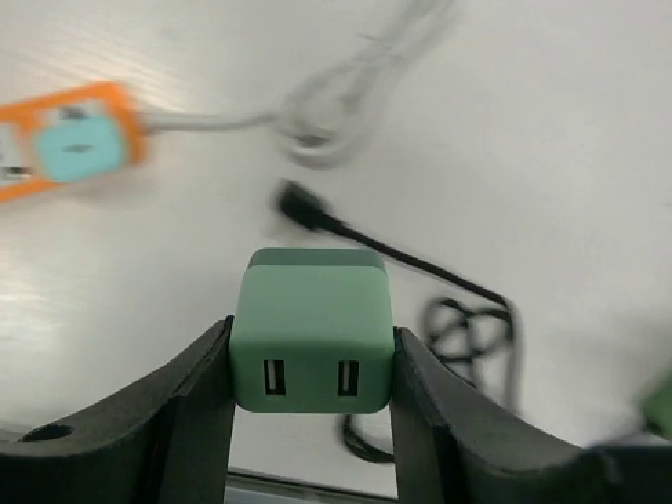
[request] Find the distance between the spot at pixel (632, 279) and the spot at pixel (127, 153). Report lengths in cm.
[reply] ~45.0 cm.
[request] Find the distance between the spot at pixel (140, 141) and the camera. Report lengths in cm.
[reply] ~34.7 cm.
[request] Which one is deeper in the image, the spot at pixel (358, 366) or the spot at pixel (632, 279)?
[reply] The spot at pixel (632, 279).
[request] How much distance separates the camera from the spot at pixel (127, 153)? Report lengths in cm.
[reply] ~32.7 cm.
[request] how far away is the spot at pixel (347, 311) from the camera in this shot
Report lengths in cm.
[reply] ~13.3 cm.
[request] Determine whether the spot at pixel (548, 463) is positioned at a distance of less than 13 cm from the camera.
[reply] Yes.
